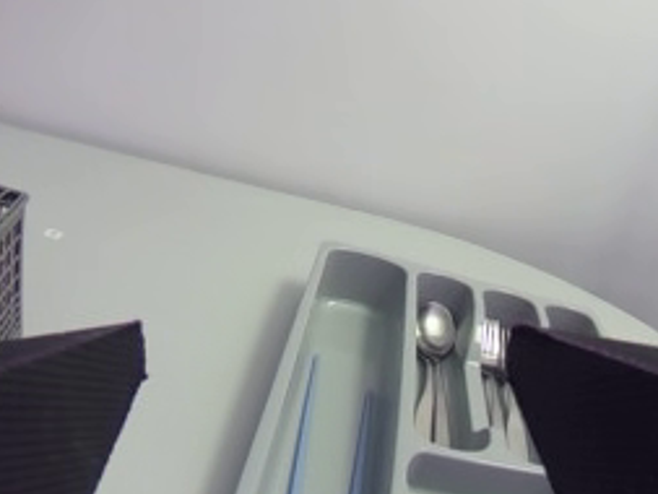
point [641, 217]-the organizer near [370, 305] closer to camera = organizer near [370, 305]
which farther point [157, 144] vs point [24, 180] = point [157, 144]
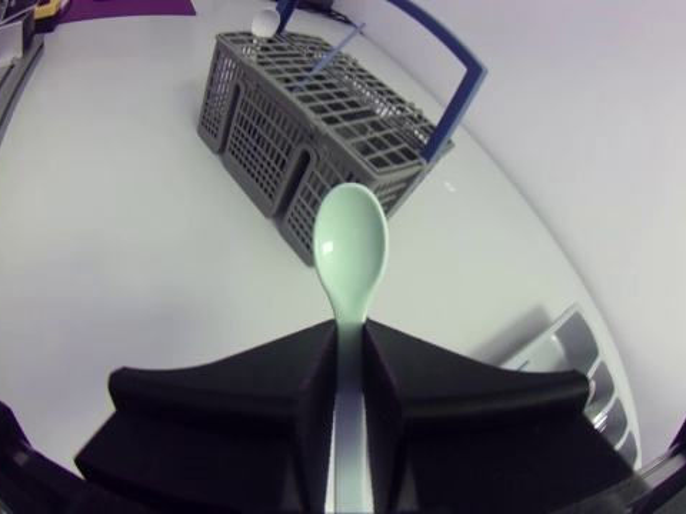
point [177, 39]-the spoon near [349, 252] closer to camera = spoon near [349, 252]
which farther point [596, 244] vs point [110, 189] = point [596, 244]
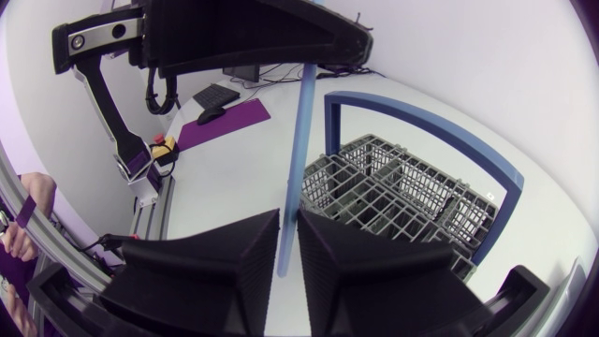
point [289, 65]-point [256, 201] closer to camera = point [256, 201]
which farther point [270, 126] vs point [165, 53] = point [270, 126]
